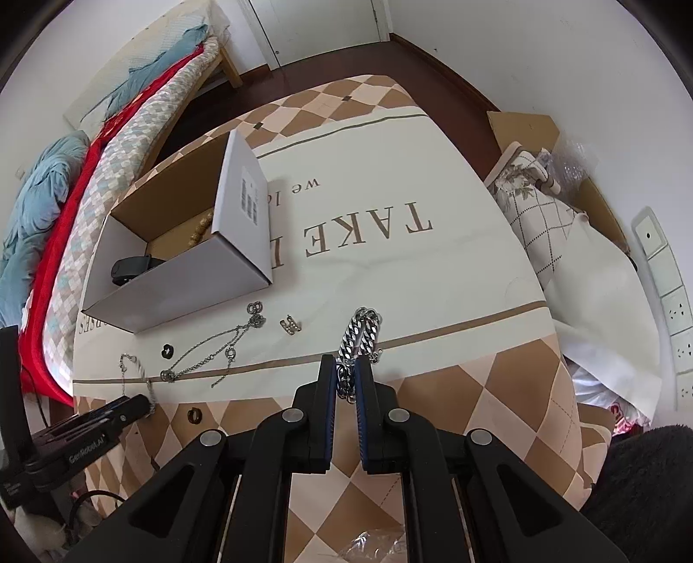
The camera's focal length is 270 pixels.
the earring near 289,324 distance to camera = 18.2 centimeters
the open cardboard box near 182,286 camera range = 16.4 centimeters
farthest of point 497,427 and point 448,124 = Point 448,124
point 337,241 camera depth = 19.7 centimeters
